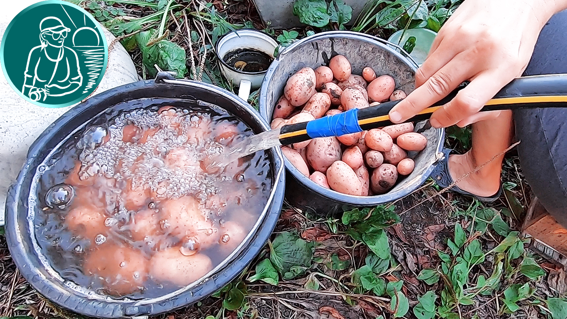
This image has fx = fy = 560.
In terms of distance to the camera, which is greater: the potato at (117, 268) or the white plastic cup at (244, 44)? The white plastic cup is further away.
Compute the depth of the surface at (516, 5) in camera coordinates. 55.0 cm.
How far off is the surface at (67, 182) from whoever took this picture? Estimated at 62.4 cm.
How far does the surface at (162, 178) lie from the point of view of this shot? It's about 65.0 cm away.
